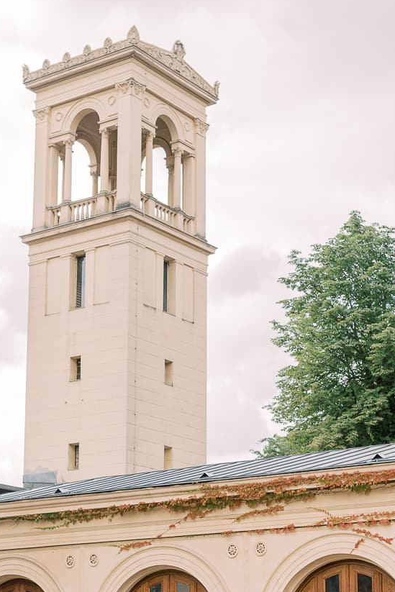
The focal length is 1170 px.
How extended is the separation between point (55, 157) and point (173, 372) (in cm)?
915

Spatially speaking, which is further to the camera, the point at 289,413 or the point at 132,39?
the point at 132,39

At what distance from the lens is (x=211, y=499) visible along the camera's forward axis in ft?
66.6

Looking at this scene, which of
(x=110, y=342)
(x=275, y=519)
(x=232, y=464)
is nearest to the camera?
(x=275, y=519)

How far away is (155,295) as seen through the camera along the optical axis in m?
40.3

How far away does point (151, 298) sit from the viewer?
40069 millimetres

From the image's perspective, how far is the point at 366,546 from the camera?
18.5 metres

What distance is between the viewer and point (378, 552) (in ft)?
60.3

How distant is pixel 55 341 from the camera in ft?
133

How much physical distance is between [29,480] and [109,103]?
14343 mm

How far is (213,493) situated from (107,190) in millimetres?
22477

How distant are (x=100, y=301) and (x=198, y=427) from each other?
5673 millimetres

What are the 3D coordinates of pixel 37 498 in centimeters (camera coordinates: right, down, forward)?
(-316, 399, 2291)

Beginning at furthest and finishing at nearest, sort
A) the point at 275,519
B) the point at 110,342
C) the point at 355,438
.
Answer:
1. the point at 110,342
2. the point at 355,438
3. the point at 275,519

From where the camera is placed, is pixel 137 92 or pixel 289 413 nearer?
pixel 289 413

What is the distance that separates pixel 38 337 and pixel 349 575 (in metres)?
23.7

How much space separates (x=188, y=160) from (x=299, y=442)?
14201 mm

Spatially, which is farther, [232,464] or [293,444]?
[293,444]

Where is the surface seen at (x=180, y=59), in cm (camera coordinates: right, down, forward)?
(-62, -865, 4394)

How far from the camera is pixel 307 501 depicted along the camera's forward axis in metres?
19.3

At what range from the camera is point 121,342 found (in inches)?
1528

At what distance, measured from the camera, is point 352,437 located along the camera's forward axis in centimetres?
3317

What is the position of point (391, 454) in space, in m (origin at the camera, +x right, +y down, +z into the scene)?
(3.31, 2.69, 19.75)
